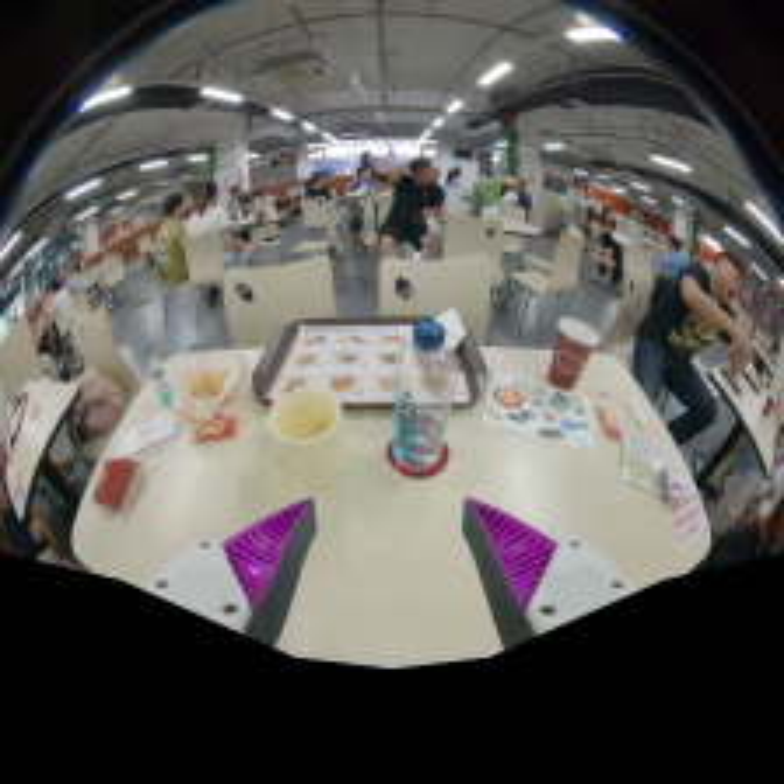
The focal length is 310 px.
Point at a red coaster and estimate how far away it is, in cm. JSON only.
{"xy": [442, 463], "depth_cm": 42.2}
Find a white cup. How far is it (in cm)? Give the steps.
Position in the image: (302, 425)
Opposite edges: (299, 477), (307, 390)
Apparent span = √((307 − 299)² + (477 − 390)²) = 87 px
True span ≈ 11.3 cm
Depth = focal length × true span / apparent span = 310 × 11.3 / 87 = 40.3 cm
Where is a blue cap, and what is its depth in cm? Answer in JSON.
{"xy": [428, 337], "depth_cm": 28.2}
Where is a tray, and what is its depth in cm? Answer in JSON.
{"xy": [470, 358], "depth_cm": 57.0}
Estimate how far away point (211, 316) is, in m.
2.586
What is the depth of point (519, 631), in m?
0.058
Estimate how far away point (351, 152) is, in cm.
537.6
